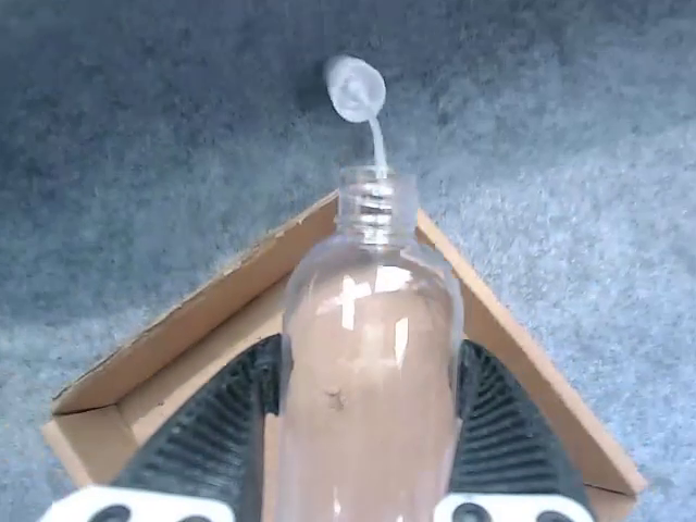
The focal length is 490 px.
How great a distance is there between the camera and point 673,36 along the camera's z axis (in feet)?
0.837

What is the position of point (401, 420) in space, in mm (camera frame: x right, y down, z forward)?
(9, 35, 109)

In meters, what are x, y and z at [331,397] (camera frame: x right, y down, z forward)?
(-0.007, 0.030, 0.110)

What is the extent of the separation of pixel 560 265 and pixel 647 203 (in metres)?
0.054

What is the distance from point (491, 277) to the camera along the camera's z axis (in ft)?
0.747

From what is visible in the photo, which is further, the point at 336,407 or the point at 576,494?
the point at 336,407

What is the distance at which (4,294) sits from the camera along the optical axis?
0.220 m

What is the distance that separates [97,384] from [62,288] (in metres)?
0.065

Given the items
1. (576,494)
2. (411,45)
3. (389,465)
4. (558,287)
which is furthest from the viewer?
(411,45)

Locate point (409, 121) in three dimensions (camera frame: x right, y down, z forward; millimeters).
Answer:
(24, -69, 242)

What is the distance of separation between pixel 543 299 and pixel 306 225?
0.115m

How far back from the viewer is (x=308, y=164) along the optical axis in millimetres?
236

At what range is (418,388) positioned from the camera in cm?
11.0

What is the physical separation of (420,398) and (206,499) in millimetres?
50

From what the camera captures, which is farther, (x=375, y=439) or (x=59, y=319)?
(x=59, y=319)

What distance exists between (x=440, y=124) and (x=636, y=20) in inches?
4.77

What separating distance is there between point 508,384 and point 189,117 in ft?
0.653

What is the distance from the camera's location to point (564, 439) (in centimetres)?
19.6

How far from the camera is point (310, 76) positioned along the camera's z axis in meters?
0.244

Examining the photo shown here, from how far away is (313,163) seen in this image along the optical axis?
236 mm

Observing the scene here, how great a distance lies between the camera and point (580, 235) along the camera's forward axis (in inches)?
9.15

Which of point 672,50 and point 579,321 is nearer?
point 579,321

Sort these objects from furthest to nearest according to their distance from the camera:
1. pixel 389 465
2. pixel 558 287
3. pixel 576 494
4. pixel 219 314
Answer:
pixel 558 287 > pixel 219 314 > pixel 389 465 > pixel 576 494
